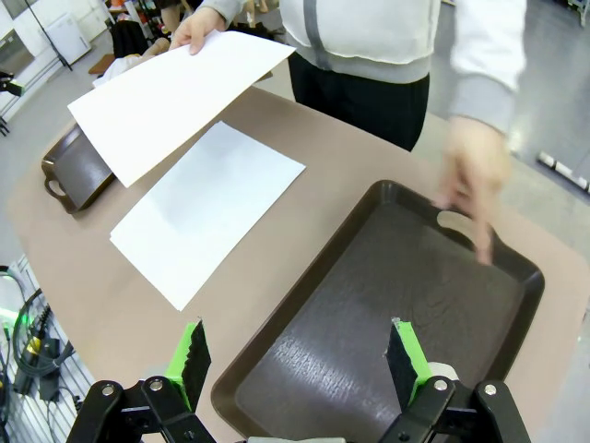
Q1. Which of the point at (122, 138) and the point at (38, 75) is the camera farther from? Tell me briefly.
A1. The point at (38, 75) is farther.

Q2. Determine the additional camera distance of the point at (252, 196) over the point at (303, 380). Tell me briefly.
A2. 0.14 m farther.

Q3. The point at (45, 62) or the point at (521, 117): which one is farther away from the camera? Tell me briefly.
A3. That would be the point at (45, 62).

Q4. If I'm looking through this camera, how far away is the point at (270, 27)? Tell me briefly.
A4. It's 2.38 m away.

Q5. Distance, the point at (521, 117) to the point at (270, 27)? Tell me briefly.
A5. Roughly 2.02 m in a straight line.

